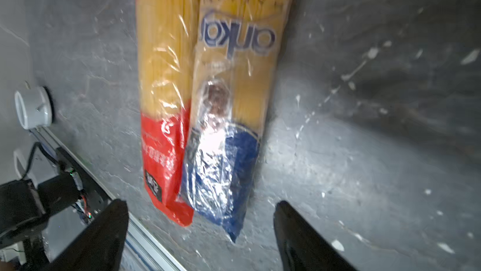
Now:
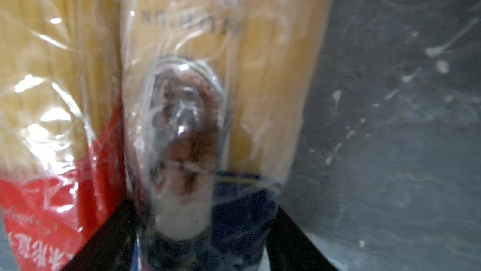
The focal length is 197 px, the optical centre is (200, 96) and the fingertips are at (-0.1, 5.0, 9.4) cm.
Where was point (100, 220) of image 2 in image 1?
[181, 145]
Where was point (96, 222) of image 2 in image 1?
[180, 145]
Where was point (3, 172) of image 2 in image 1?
[150, 115]
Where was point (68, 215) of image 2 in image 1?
[170, 139]
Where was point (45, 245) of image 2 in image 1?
[159, 152]
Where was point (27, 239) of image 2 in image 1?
[152, 149]
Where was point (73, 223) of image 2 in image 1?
[171, 143]
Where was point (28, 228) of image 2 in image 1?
[154, 143]
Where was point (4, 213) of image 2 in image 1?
[145, 137]
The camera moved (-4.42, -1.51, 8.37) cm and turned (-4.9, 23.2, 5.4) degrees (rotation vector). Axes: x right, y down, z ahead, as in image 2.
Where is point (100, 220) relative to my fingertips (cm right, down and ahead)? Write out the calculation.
Same point in image 1: (181, 145)
Lens distortion: small
Without the rotation = (181, 145) rotated by (4.9, -23.2, -5.4) degrees = (98, 138)
Disparity in y = 138 - 220 = -82 px
Pixels from centre = 138 - 96 = 42 px
Depth = (focal length * move down - pixels from centre * move ahead) / disparity = (197 * (-1.51) - 42 * 8.37) / (-82) = (-297.47 - 351.54) / (-82) = -649.01 / (-82) = 7.9 cm
Right of the camera: about -4.0 cm
Down from the camera: about 4.7 cm
Offset = (right, down, depth) - fingertips = (-4.0, 4.7, 7.9) - (-0.1, 5.0, 9.4) = (-3.9, -0.3, -1.5) cm
Is that point where the fingertips would close? maybe
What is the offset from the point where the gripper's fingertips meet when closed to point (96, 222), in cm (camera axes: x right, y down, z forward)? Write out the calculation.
Same point in image 1: (180, 145)
Lens distortion: small
Without the rotation = (180, 145) rotated by (4.9, -23.2, -5.4) degrees = (97, 138)
Disparity in y = 138 - 222 = -84 px
Pixels from centre = 138 - 96 = 42 px
Depth = (focal length * move down - pixels from centre * move ahead) / disparity = (197 * (-1.51) - 42 * 8.37) / (-84) = (-297.47 - 351.54) / (-84) = -649.01 / (-84) = 7.7 cm
Right of the camera: about -4.1 cm
Down from the camera: about 4.6 cm
Offset = (right, down, depth) - fingertips = (-4.1, 4.6, 7.7) - (-0.1, 5.0, 9.4) = (-4.0, -0.4, -1.7) cm
Is that point where the fingertips would close? maybe
